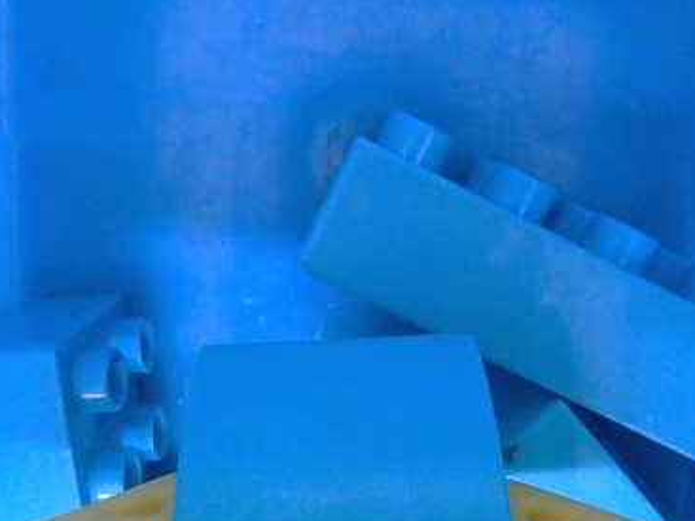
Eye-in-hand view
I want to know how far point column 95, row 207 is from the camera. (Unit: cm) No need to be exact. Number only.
13
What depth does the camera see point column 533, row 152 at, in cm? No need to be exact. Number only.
13
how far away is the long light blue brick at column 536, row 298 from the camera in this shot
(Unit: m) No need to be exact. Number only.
0.10
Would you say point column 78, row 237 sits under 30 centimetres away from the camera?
yes
